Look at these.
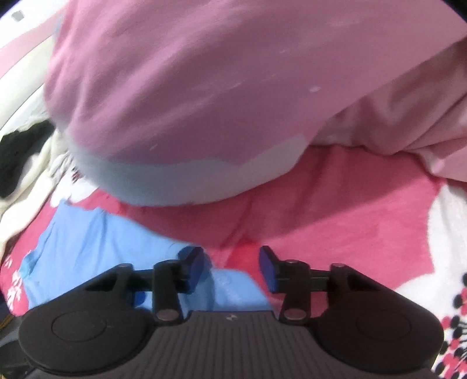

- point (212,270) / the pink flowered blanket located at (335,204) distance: 10.0 centimetres
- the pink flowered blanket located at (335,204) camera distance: 14.8 centimetres
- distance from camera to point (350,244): 12.9 centimetres
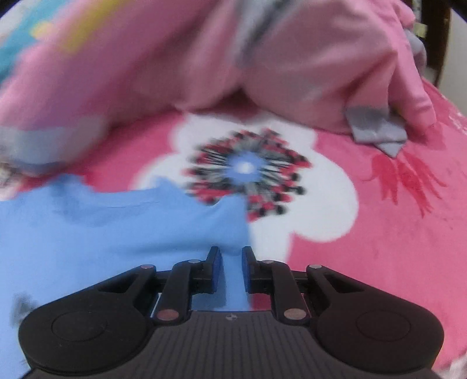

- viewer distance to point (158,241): 16.5 centimetres
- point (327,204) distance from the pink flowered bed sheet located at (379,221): 5.5 centimetres
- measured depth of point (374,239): 15.9 centimetres
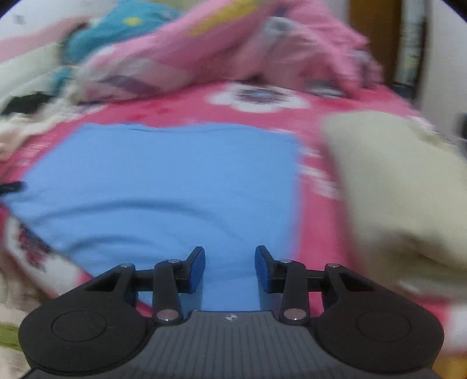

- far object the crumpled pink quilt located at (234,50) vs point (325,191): the crumpled pink quilt located at (234,50)
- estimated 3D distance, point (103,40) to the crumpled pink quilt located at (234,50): 52.0 centimetres
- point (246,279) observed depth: 14.7 centimetres
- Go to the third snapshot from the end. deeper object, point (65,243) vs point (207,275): point (65,243)
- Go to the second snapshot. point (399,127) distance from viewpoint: 21.9 centimetres
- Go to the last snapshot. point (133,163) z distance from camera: 27.2 centimetres
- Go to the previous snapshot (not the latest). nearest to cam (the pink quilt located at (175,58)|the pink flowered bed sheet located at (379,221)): the pink flowered bed sheet
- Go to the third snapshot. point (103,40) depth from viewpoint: 55.7 centimetres
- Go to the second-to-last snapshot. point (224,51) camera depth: 21.6 centimetres
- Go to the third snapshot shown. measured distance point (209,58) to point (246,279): 60.6 centimetres
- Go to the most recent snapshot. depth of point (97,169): 27.0 centimetres
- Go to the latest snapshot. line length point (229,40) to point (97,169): 50.8 centimetres
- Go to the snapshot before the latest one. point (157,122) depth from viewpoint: 29.9 centimetres
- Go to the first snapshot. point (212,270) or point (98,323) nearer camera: point (98,323)
